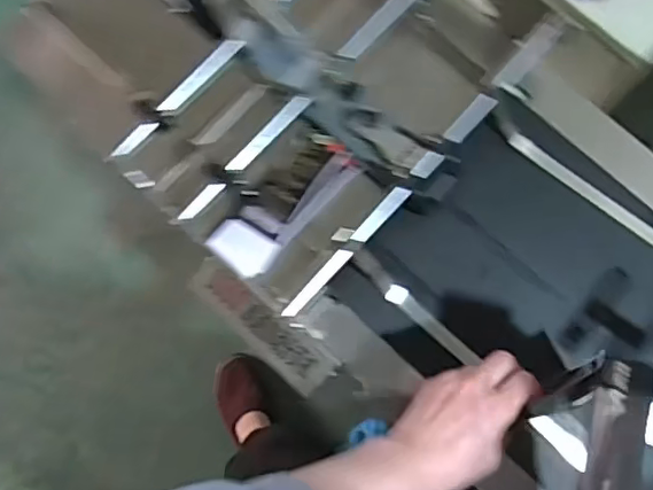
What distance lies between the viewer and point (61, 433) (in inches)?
53.14

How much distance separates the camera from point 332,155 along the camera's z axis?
0.721 m

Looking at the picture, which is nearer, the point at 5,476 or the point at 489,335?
the point at 489,335

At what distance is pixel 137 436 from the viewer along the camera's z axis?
133.6 cm

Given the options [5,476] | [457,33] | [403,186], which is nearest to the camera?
[403,186]

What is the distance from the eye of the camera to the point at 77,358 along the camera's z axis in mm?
1364

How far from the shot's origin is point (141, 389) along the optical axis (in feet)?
4.426

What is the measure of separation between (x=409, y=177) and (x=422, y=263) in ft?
0.353

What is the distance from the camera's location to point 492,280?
0.696 metres

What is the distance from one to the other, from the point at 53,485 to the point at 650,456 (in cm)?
119.8

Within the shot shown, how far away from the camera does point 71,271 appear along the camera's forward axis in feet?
4.584

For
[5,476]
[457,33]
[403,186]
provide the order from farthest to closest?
[5,476] > [457,33] > [403,186]

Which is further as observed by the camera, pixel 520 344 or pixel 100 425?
pixel 100 425

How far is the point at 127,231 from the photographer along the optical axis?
131.2 centimetres

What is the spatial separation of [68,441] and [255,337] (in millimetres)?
840

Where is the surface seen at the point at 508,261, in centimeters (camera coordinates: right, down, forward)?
(19.3, 1.7, 69.2)

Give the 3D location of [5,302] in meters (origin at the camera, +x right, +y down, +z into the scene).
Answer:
(-0.646, 0.115, 1.400)

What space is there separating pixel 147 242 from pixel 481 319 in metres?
0.796

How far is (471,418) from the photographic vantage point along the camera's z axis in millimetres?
517

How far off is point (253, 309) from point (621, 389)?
0.360 metres

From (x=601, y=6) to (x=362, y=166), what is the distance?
0.436m

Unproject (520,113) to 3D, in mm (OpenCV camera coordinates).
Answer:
(218, -149, 734)

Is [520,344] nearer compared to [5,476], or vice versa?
[520,344]
